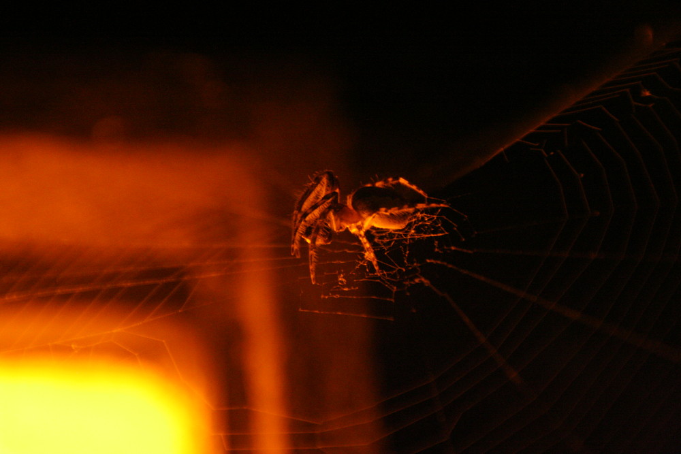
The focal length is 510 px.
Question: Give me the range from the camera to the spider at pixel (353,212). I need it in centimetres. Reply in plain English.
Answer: The depth of the spider at pixel (353,212) is 8.3 centimetres.

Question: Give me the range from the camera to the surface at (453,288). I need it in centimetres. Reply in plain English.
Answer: The depth of the surface at (453,288) is 8.1 centimetres.

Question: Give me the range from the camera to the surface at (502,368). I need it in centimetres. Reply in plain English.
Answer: The depth of the surface at (502,368) is 7.7 centimetres.

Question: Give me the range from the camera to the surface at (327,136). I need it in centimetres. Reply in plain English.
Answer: The depth of the surface at (327,136) is 9.8 centimetres.

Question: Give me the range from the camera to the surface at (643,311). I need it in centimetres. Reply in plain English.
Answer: The depth of the surface at (643,311) is 6.9 centimetres.

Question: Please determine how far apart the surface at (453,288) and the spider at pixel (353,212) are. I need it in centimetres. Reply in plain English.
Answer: From the surface at (453,288) to the spider at pixel (353,212) it is 2.0 centimetres.

